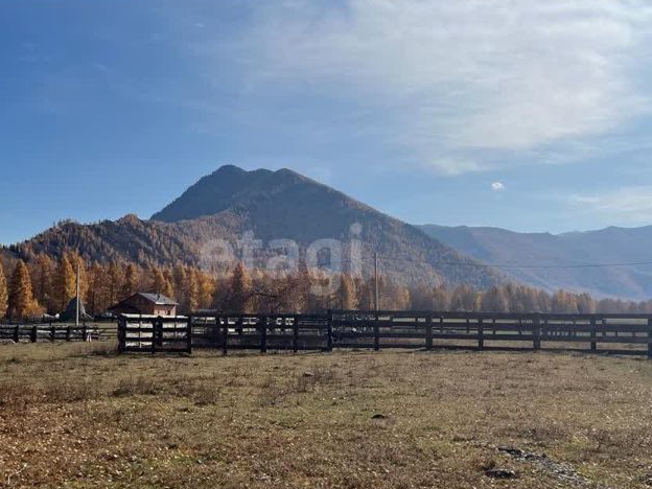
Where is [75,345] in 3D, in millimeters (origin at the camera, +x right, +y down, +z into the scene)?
(-13100, 5290, 33807)

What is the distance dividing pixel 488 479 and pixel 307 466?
2.17 metres

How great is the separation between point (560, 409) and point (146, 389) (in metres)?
8.84

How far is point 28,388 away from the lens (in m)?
14.8

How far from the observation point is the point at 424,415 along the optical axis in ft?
40.0

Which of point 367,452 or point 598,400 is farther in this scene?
point 598,400

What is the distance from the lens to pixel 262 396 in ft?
46.7

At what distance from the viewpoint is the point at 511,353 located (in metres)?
27.7

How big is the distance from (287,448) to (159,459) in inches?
71.0

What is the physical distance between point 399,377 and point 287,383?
3416 millimetres

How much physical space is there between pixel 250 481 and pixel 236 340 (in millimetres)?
21110

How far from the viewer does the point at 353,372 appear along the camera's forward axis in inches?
776

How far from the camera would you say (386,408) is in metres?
13.0

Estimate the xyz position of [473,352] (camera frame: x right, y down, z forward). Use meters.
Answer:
(6.18, 4.57, 28.26)

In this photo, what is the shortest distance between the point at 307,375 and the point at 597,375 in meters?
8.51

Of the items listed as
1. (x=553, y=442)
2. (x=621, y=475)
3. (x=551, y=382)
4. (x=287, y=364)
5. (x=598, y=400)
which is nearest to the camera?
(x=621, y=475)

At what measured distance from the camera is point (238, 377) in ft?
58.9

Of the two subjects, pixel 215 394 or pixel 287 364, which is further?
pixel 287 364

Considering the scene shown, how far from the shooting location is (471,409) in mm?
13063

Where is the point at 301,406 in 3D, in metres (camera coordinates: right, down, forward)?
(-0.49, 3.20, 12.94)

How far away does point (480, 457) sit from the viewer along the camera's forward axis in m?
8.98

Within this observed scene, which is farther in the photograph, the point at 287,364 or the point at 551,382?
the point at 287,364

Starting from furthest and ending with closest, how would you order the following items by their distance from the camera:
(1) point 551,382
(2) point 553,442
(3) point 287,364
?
(3) point 287,364 → (1) point 551,382 → (2) point 553,442
